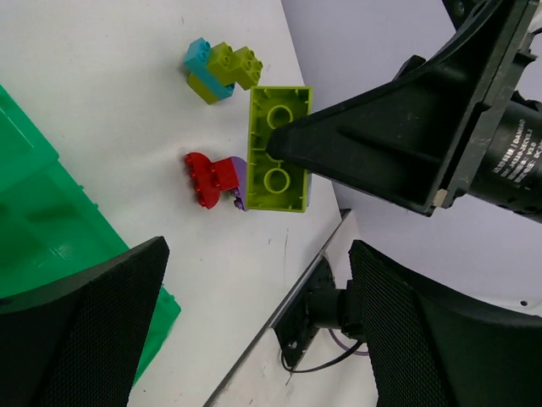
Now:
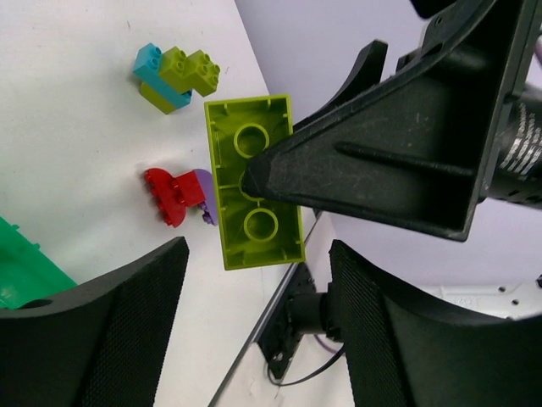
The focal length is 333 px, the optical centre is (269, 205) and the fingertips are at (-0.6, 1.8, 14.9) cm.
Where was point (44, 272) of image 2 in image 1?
[100, 229]
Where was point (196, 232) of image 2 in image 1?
[226, 217]
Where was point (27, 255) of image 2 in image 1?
[88, 213]
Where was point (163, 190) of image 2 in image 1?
[201, 173]
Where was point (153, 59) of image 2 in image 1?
[203, 53]
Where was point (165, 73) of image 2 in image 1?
[212, 66]
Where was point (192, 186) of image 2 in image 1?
[228, 172]
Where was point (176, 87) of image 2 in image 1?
[221, 80]
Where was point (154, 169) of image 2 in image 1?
[195, 153]
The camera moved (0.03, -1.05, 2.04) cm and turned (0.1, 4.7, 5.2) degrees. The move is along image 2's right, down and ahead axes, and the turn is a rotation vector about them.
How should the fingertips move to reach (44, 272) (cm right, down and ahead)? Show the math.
Match in image 1: (100, 229)
Lens distortion: small
Without the rotation = (100, 229) rotated by (-0.1, -4.7, -5.2) degrees = (67, 248)
Parallax in y = 248 - 272 = -24 px
Pixels from centre = 248 - 205 = 43 px
Depth = (focal length × move down - pixels from centre × move ahead) / parallax = (333 × (-1.05) - 43 × 2.04) / (-24) = (-349.65 - 87.72) / (-24) = -437.37 / (-24) = 18.2 cm
Right of the camera ≈ -12.5 cm
Down from the camera ≈ 3.7 cm
From the fingertips = (right, down, depth) - fingertips = (-12.5, 3.7, 18.2) - (-0.6, 1.8, 14.9) = (-11.9, 1.9, 3.3) cm
Between the fingers? no
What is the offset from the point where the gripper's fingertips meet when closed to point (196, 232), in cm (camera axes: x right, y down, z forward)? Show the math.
Match in image 1: (226, 217)
Lens distortion: small
Without the rotation = (226, 217) rotated by (-0.1, -4.7, -5.2) degrees = (199, 223)
Parallax in y = 223 - 232 = -9 px, too small to triangulate
Depth ≈ 39.1 cm
Right of the camera = (x - centre x) × depth / focal length = (196 - 269) × 39.1 / 333 = -8.6 cm
Down from the camera = (y - centre y) × depth / focal length = (232 - 205) × 39.1 / 333 = 3.2 cm
From the fingertips = (right, down, depth) - fingertips = (-8.6, 3.2, 39.1) - (-0.6, 1.8, 14.9) = (-8.0, 1.4, 24.2) cm
Between the fingers? no
